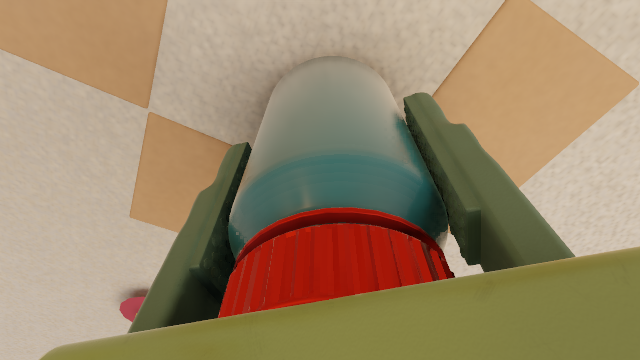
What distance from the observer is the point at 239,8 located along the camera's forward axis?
135 millimetres

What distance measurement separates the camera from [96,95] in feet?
0.524

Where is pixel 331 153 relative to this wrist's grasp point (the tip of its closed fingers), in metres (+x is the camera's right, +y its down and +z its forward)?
(-0.001, 0.015, -0.067)

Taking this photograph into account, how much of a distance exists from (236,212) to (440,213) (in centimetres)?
5.8

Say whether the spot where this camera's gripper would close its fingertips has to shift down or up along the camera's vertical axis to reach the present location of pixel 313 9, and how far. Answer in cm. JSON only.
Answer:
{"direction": "up", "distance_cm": 5.4}

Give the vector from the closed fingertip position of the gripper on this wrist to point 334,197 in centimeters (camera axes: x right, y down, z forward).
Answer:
(0.0, 2.6, -7.1)

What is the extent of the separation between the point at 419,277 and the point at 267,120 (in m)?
0.082

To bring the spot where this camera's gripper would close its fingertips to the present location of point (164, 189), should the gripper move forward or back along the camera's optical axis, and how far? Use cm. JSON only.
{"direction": "forward", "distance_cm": 5.2}

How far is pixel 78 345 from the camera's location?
5.8cm

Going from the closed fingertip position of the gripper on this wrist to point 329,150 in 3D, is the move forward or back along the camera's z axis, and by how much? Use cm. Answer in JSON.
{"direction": "back", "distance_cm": 6.6}

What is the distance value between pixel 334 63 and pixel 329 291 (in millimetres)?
111

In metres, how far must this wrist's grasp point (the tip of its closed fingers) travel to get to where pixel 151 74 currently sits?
0.093

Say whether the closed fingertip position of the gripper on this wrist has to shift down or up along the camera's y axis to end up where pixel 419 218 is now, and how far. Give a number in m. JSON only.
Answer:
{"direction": "down", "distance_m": 0.031}

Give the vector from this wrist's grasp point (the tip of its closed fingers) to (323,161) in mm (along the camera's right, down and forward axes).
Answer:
(-3, 17, -68)

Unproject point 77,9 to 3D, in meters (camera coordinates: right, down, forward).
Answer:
(-0.107, -0.075, 0.135)

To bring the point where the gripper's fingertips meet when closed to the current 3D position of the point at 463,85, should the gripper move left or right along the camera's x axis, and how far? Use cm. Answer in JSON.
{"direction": "right", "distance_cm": 6.9}

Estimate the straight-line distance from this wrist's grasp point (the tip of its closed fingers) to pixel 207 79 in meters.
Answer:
0.068

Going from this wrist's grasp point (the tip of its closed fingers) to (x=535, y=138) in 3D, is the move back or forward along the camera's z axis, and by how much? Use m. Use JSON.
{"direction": "forward", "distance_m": 0.028}

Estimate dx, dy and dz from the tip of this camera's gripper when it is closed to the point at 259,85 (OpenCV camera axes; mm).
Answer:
(-35, -27, 11)

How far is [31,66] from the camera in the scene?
0.151 meters
